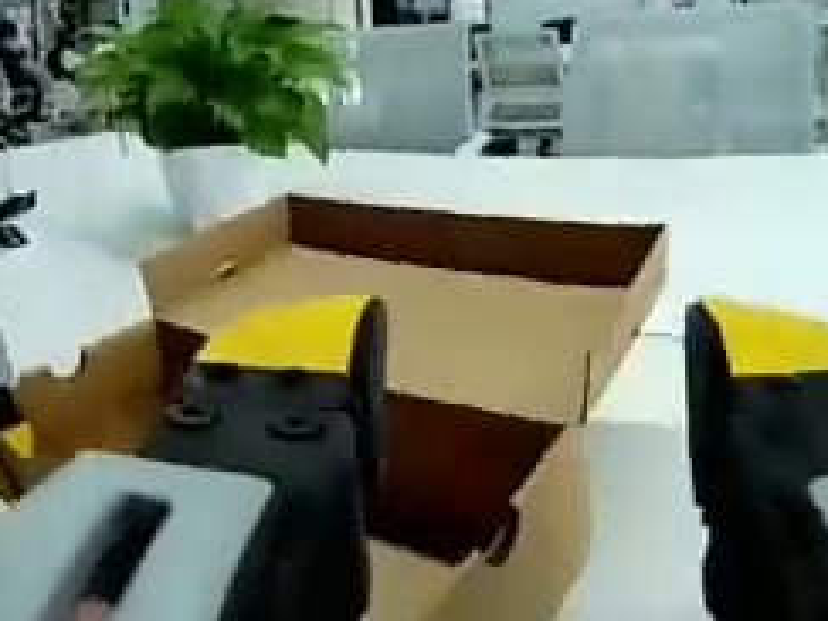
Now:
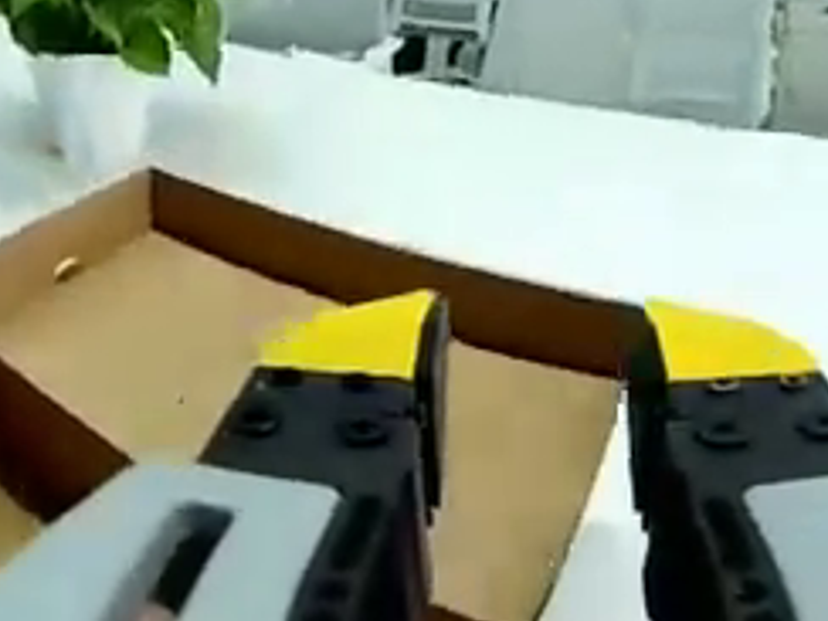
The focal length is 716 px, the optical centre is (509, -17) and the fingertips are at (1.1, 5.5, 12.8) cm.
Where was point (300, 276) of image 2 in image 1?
[435, 258]
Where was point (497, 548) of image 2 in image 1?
[555, 359]
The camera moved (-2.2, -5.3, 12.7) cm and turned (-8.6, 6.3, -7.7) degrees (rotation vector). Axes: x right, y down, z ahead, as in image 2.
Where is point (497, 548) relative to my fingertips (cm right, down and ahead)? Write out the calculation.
Same point in image 1: (555, 359)
Lens distortion: too large to triangulate
Estimated depth ≈ 19.1 cm
Right of the camera ≈ -0.4 cm
Down from the camera ≈ 19.6 cm
Offset = (right, down, depth) − fingertips = (-0.4, 19.6, 19.1) − (1.1, 5.5, 12.8) = (-1.5, 14.1, 6.3) cm
Between the fingers? no
